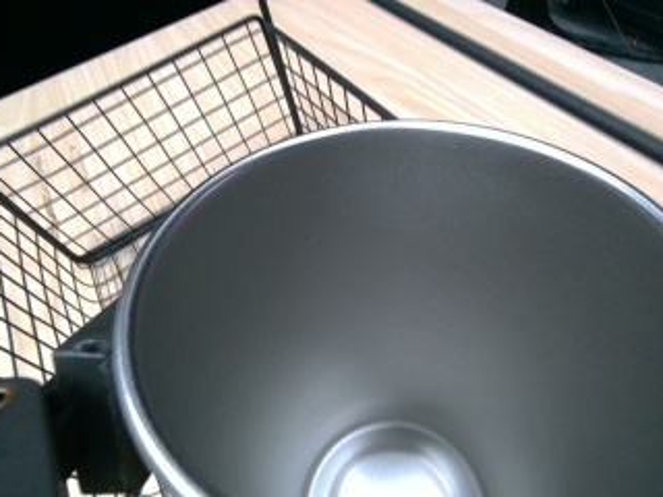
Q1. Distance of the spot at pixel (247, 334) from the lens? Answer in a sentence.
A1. Seen from the camera, the spot at pixel (247, 334) lies at a depth of 3.4 inches.

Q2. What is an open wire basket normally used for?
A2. It is normally used for holding and storing loose items.

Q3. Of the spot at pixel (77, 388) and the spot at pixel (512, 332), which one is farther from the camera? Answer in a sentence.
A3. For the spot at pixel (512, 332) versus the spot at pixel (77, 388), the deeper object is the spot at pixel (512, 332).

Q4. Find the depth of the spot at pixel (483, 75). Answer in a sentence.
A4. The distance from the camera to the spot at pixel (483, 75) is 11.1 inches.

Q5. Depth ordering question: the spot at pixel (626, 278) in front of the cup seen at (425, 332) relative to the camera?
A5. yes

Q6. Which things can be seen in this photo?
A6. A round metal container, a black wire basket, a light wooden surface and some black gripper parts are in view.

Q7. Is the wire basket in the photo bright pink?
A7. No, the wire basket is black.

